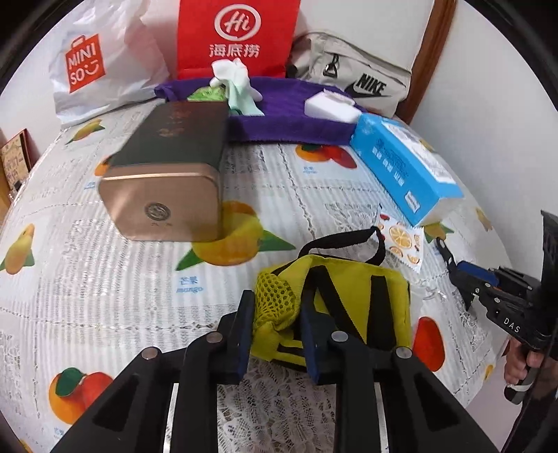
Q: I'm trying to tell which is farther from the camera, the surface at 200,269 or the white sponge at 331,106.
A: the white sponge at 331,106
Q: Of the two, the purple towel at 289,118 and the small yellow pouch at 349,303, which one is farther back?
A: the purple towel
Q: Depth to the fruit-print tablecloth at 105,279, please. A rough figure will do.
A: 5 inches
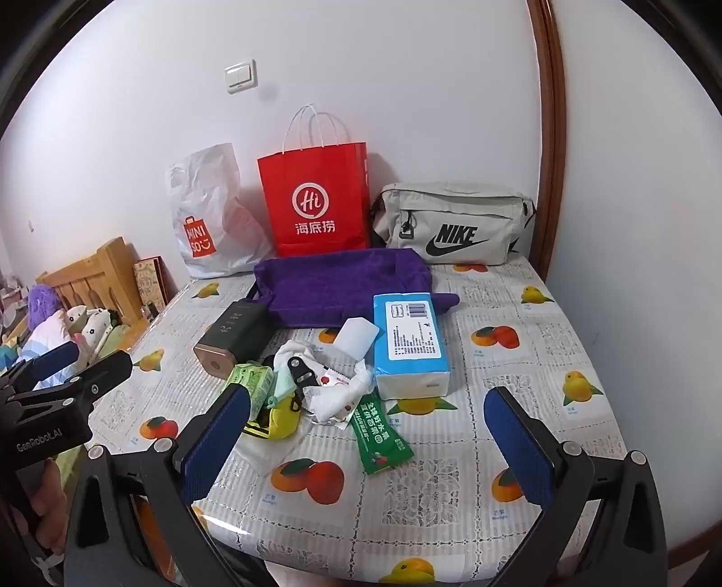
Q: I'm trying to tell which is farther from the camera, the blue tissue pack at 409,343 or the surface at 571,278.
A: the surface at 571,278
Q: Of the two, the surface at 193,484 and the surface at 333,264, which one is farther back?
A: the surface at 333,264
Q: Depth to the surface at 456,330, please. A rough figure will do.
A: 17 inches
